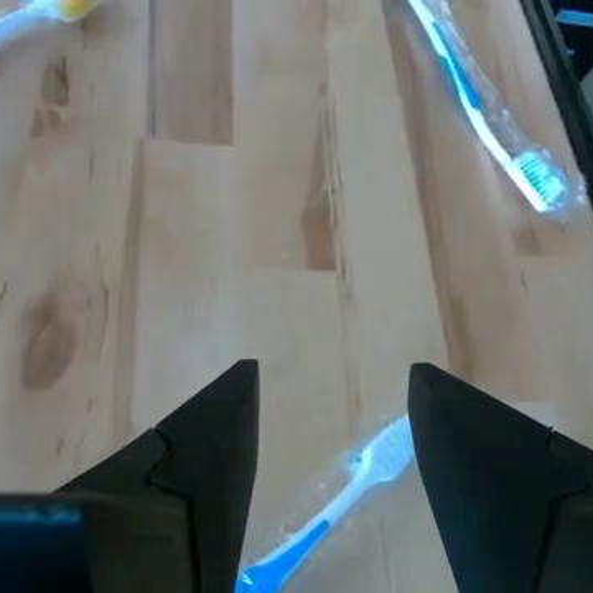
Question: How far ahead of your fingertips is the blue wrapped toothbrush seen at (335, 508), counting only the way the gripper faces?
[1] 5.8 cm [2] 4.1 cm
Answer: 2

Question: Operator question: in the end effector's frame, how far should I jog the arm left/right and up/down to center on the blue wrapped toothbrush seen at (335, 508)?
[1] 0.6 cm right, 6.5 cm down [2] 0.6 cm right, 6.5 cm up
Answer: 1

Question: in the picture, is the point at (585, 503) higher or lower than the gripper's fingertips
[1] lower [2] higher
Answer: 1

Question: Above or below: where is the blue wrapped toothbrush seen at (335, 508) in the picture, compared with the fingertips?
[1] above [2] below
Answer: 2

